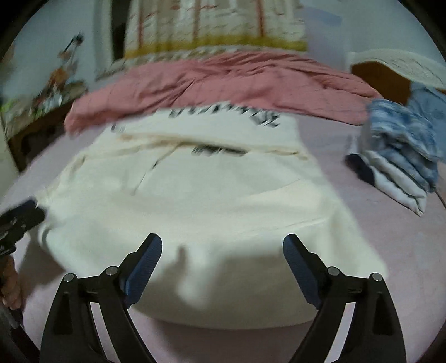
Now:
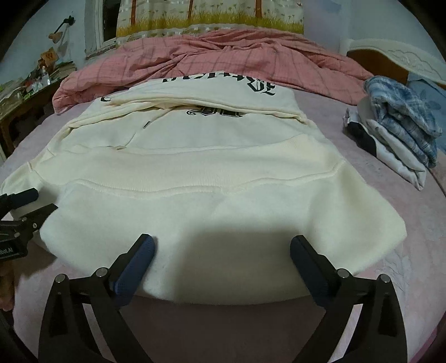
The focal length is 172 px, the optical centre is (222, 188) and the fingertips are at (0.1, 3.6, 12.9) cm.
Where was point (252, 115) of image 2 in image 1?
[255, 153]
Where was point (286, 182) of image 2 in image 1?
[279, 230]
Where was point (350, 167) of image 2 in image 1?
[342, 211]
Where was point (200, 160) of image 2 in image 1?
[201, 212]
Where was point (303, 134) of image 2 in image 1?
[300, 179]
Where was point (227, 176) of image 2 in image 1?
[225, 226]
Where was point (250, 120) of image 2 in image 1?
[252, 160]
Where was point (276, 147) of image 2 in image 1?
[274, 194]
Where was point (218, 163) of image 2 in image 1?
[217, 216]
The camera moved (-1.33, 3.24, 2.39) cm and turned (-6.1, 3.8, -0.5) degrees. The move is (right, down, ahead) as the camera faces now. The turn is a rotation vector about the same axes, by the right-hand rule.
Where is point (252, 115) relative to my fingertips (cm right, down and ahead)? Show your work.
In image 1: (255, 153)
Lens distortion: too large to triangulate
Depth ≈ 28.7 cm
Right of the camera ≈ 5.4 cm
Down from the camera ≈ -13.2 cm
From the fingertips = (right, down, depth) - fingertips = (5.4, -13.2, 28.7) - (0.1, 3.6, 12.9) = (5.3, -16.8, 15.8) cm
Would closing now pinch that exact spot? no
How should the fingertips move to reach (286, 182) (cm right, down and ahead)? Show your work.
In image 1: (279, 230)
Lens distortion: too large to triangulate
Depth ≈ 14.5 cm
Right of the camera ≈ 5.6 cm
Down from the camera ≈ -0.5 cm
From the fingertips = (right, down, depth) - fingertips = (5.6, -0.5, 14.5) - (0.1, 3.6, 12.9) = (5.5, -4.1, 1.6) cm
Would closing now pinch that exact spot? no
